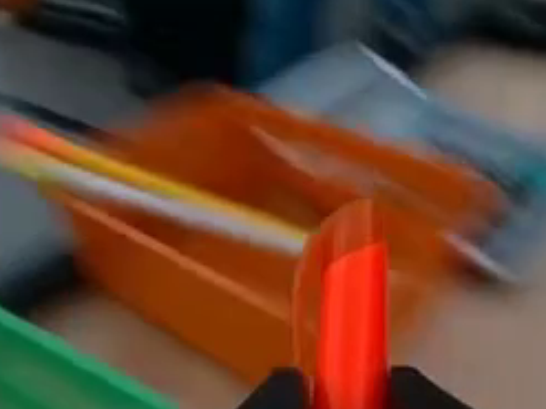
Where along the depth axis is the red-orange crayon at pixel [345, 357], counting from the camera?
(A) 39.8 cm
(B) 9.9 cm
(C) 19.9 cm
B
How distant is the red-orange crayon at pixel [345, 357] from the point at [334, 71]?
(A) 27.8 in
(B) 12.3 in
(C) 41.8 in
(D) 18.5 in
B
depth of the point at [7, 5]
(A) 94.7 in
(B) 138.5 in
B
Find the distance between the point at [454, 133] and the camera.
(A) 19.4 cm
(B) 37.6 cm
B
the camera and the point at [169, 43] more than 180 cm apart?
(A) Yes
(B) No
A
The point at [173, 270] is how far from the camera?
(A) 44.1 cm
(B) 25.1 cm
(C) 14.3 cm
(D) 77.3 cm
B
